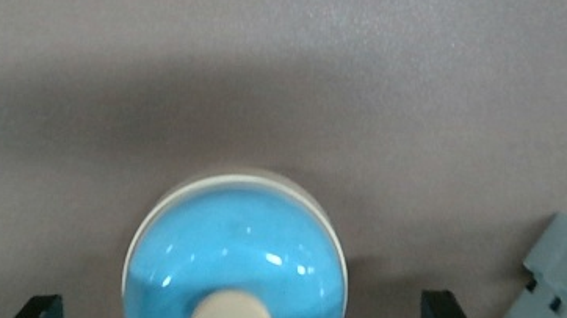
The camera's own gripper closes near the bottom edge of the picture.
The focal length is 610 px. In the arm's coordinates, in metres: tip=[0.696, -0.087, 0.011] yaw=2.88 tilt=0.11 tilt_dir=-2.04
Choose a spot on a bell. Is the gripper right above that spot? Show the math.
Bell: pixel (234, 314)
Going straight down, the gripper lands at: (242, 304)
Error right in the image ≈ -0.001 m
Error up in the image ≈ 0.006 m
Image right, in the arm's axes = (cos(yaw), sin(yaw)) = (cos(2.88), sin(2.88)) = (-0.966, 0.259)
Image up, in the arm's axes = (-sin(yaw), cos(yaw)) = (-0.259, -0.966)
Move = error right × image right + error up × image up = -0.001 × (-0.966, 0.259) + 0.006 × (-0.259, -0.966) = (-0.001, -0.006) m
New position = tip + move = (0.696, -0.087) + (-0.001, -0.006) = (0.695, -0.093) m
Length of the move = √((-0.001)² + (-0.006)²) = 0.006 m
Lined up (within 0.02 m)? 0.006 < 0.02, so yes
